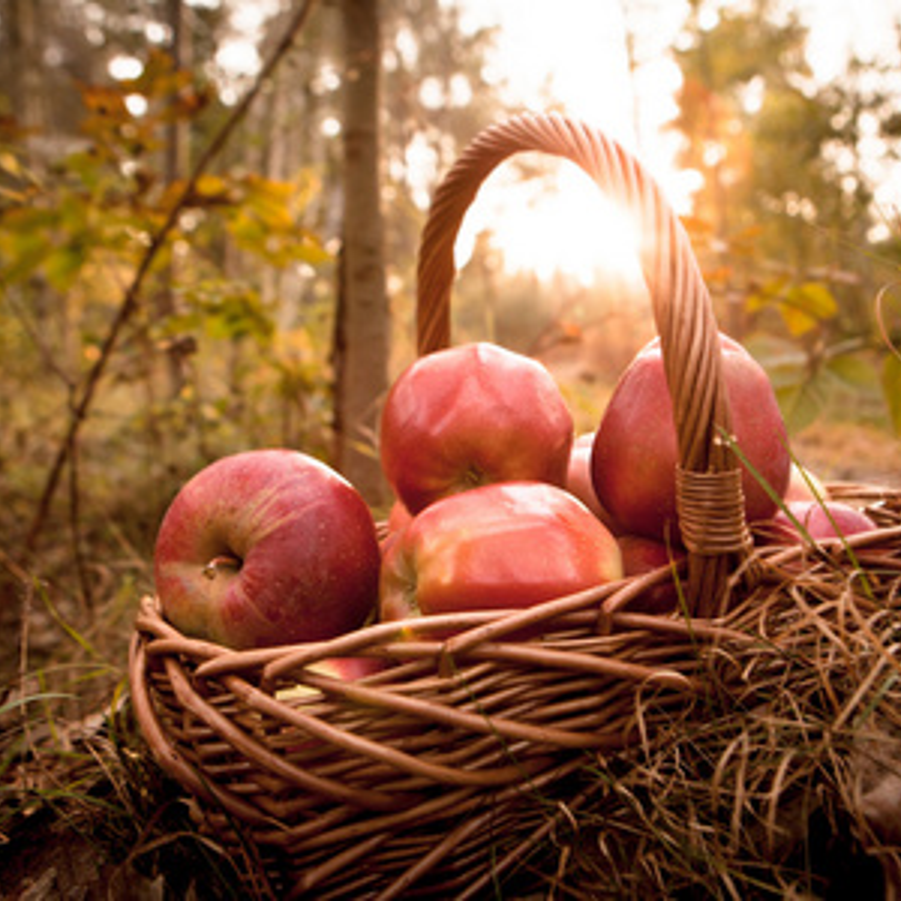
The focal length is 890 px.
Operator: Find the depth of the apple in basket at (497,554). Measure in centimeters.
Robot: It's 31.2 centimeters away.
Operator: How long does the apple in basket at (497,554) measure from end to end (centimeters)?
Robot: I make the apple in basket at (497,554) about 8.3 centimeters.
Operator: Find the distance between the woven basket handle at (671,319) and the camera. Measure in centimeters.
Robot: The woven basket handle at (671,319) sits about 29.5 centimeters away.
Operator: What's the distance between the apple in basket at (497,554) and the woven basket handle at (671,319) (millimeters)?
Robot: Roughly 99 millimeters.
